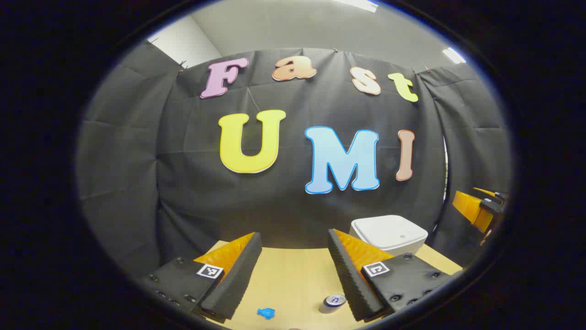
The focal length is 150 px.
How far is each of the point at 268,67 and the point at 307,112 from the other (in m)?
0.438

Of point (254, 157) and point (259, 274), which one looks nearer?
point (259, 274)

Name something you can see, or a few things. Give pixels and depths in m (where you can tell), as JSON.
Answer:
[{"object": "can", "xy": [333, 302]}, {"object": "white bin", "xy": [389, 233], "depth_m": 0.312}, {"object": "worktop", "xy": [293, 279], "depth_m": 0.390}]

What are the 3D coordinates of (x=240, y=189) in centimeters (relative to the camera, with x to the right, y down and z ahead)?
(-25.2, 11.2, 67.4)

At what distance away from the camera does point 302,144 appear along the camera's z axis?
67.1cm

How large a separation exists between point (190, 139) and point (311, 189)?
72.4 centimetres

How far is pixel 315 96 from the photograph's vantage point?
67.0 centimetres

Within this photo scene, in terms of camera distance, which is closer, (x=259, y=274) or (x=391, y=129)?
(x=259, y=274)

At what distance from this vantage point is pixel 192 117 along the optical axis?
671mm

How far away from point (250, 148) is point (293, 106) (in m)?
0.319

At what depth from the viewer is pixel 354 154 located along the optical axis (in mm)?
628

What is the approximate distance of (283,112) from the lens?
670 mm

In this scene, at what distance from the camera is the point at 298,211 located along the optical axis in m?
0.671

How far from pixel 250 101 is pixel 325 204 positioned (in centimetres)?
69.5

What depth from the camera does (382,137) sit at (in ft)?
2.059

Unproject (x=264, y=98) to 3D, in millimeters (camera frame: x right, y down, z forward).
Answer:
(-144, -411, 673)

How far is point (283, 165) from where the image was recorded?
671 mm
